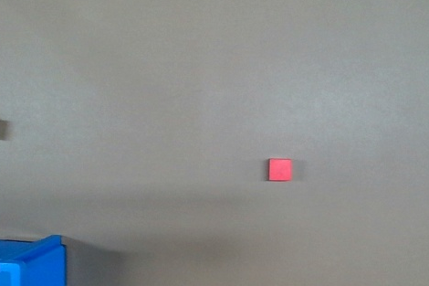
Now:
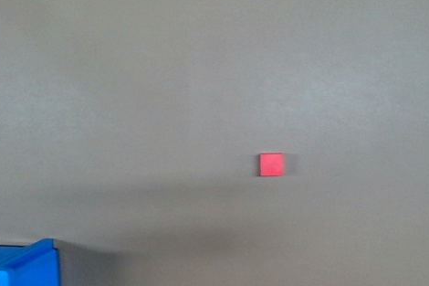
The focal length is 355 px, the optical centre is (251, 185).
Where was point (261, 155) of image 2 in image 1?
[270, 160]
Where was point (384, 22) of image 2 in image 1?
[393, 37]
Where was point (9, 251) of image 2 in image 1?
[18, 246]
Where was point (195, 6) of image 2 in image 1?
[212, 15]
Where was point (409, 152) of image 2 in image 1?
[413, 162]
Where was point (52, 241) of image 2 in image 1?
[60, 238]
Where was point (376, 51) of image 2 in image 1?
[384, 64]
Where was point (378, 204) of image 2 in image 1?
[382, 211]
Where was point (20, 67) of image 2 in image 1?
[38, 66]
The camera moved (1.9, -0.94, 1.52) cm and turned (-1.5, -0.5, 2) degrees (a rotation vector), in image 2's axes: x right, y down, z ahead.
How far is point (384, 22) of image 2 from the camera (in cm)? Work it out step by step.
Match in image 1: (393, 37)
Lens distortion: small
Without the rotation = (393, 37) rotated by (1.5, 0.5, -2) degrees = (393, 20)
Disparity in x = 393 - 384 = 9 px, too small to triangulate
Depth ≈ 54.3 cm
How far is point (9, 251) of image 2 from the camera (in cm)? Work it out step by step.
Match in image 1: (18, 246)
Lens distortion: small
Without the rotation = (18, 246) rotated by (1.5, 0.5, -2) degrees = (26, 244)
Disparity in x = 26 - 9 = 17 px
Pixels from centre = 26 - 251 = -225 px
Depth = (focal length · move right - pixels from centre · move ahead) / disparity = (355 · 1.9 - (-225) · 1.52) / 17 = (674.5 - (-342)) / 17 = 1016.5 / 17 = 59.8 cm
